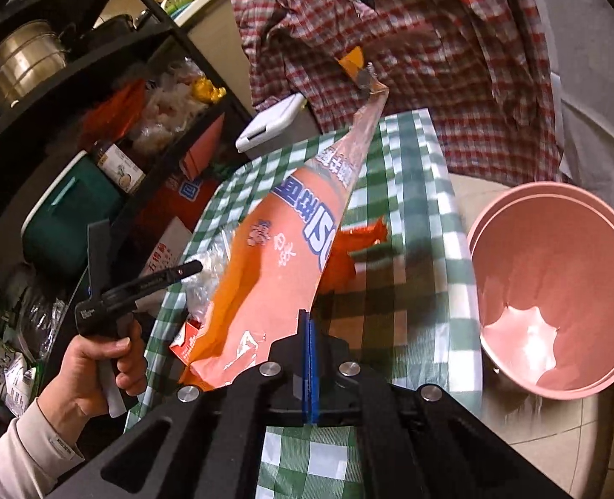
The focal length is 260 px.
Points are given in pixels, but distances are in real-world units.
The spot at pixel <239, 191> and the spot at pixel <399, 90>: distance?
approximately 505 millimetres

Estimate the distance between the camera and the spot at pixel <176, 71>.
approximately 680 millimetres

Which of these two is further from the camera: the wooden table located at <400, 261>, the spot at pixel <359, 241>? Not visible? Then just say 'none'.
none

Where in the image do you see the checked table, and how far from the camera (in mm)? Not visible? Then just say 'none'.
<449, 282>, 193 millimetres

